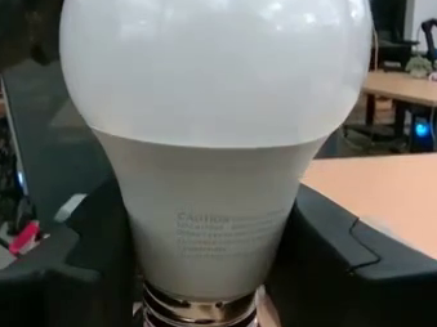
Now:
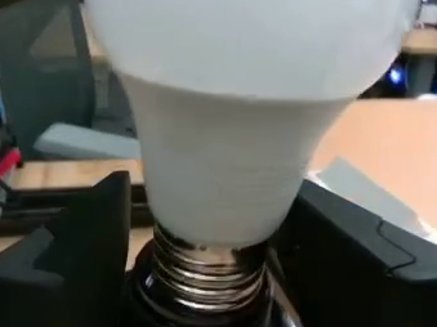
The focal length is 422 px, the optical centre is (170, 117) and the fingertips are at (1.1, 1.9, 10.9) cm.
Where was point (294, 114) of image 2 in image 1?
[266, 160]
